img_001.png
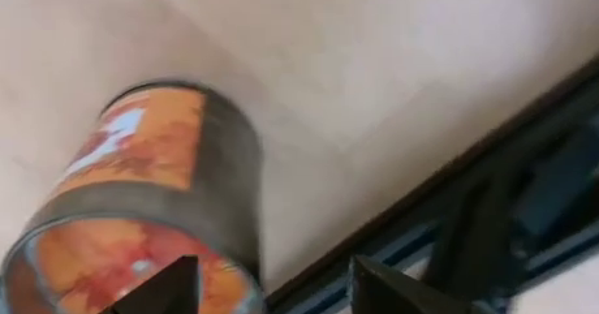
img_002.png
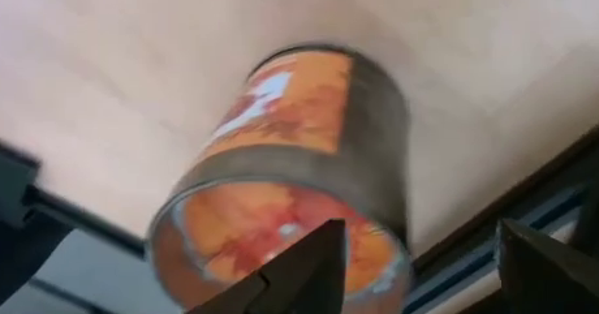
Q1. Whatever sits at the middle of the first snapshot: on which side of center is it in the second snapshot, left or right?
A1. right

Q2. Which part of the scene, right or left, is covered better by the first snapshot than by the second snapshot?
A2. right

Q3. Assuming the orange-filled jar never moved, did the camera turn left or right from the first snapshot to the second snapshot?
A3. left

